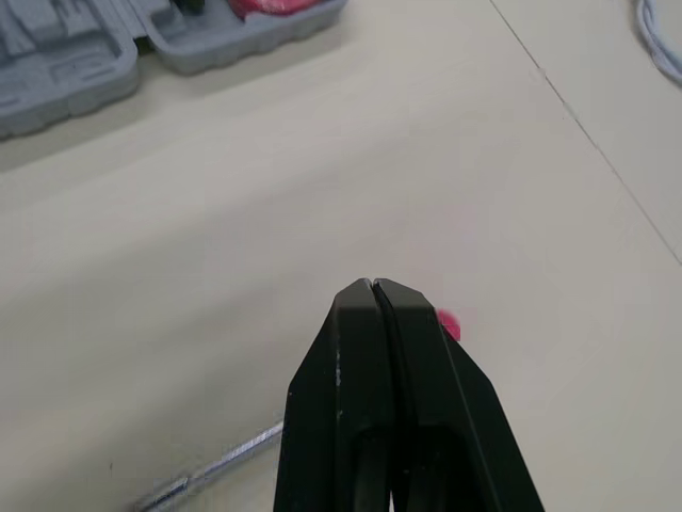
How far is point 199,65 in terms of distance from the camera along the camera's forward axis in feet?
0.709

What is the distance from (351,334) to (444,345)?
1.5 cm

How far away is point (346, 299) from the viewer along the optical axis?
0.078 m

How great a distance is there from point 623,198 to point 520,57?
123 mm

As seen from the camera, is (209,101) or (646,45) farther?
(646,45)

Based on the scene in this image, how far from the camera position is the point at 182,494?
0.558ft

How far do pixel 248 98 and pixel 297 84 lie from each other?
0.029m

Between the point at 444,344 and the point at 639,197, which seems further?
the point at 639,197

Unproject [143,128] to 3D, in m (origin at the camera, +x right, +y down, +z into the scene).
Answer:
(-0.099, -0.066, 0.205)

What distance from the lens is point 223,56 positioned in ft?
0.716

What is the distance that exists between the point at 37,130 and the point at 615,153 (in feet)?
1.158

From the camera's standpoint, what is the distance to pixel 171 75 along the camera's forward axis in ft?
0.705

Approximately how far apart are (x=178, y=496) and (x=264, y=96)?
0.196 meters

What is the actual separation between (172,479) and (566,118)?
319 millimetres

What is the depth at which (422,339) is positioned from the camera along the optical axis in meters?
0.068

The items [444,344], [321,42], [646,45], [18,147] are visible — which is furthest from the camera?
[646,45]

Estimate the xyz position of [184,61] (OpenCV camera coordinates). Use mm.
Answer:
(-80, -102, 210)

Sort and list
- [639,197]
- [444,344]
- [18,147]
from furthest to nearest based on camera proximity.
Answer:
[639,197] > [18,147] > [444,344]

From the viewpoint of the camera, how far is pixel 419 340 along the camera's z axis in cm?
6.8

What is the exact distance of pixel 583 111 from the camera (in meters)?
0.295

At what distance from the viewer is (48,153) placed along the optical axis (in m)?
0.192

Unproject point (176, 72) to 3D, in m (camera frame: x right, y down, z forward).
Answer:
(-0.087, -0.099, 0.216)
